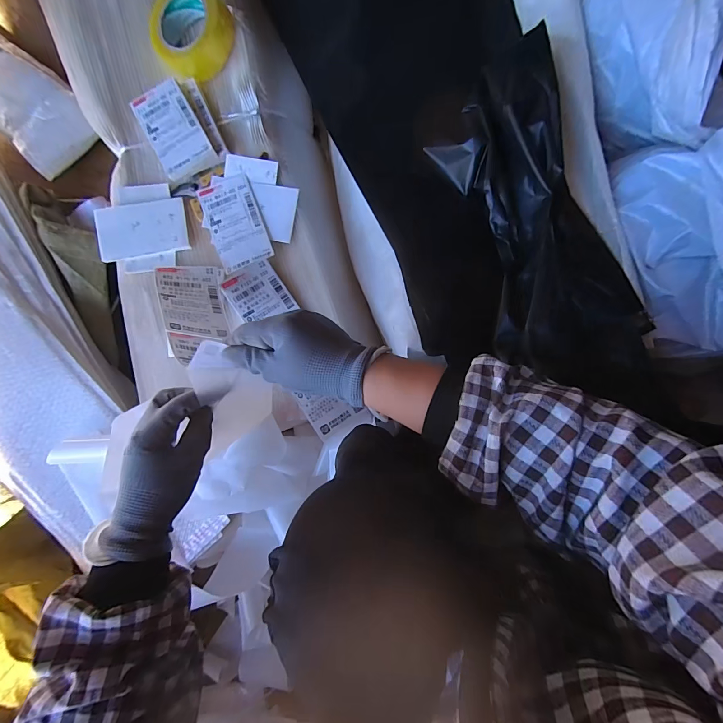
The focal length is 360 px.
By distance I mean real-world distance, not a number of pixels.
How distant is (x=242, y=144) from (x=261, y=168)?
64mm

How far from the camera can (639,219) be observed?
0.444 metres

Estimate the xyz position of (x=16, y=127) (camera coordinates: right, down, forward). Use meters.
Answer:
(-0.632, -0.428, 0.651)

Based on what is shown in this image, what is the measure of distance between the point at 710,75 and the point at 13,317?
933mm

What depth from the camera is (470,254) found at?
1.558ft

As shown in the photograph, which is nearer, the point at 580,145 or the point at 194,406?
the point at 194,406

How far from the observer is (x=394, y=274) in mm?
481

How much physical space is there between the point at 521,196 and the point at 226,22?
484 mm

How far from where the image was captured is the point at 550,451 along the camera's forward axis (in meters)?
0.225

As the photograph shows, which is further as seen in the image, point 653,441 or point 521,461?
point 521,461

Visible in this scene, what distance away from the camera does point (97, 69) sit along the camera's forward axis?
549 millimetres

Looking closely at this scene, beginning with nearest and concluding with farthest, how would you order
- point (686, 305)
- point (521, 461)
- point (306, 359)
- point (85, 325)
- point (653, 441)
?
point (653, 441) → point (521, 461) → point (306, 359) → point (686, 305) → point (85, 325)

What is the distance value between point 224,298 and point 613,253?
53.0 cm

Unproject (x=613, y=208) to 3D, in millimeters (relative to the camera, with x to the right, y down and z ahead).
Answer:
(328, -199, 462)

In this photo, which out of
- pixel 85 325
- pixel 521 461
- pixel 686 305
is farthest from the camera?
pixel 85 325

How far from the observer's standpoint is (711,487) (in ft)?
0.558

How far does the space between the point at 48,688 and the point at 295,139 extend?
68.4 centimetres

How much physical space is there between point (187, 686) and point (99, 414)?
38.6 cm

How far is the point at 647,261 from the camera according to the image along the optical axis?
1.483 ft

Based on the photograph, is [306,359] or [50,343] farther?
[50,343]

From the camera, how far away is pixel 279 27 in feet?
1.825

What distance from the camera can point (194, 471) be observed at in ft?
1.058

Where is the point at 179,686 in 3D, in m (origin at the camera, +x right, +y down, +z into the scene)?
(-0.144, 0.257, 0.281)
